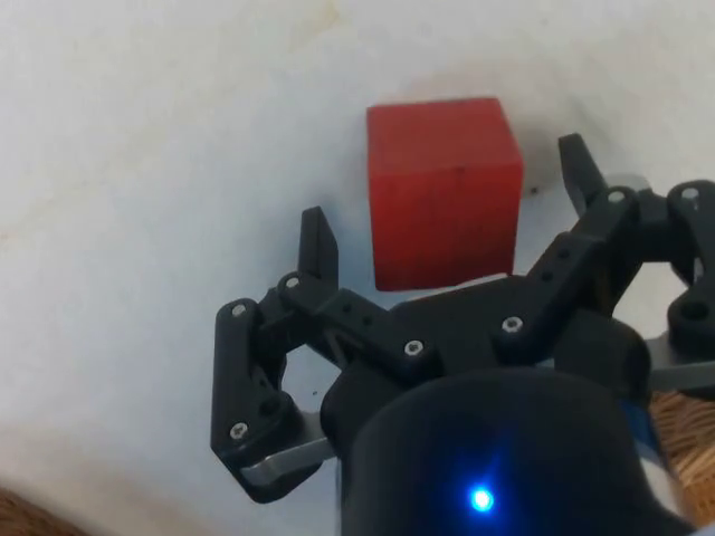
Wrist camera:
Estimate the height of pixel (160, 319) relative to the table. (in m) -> 0.00
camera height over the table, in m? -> 0.24
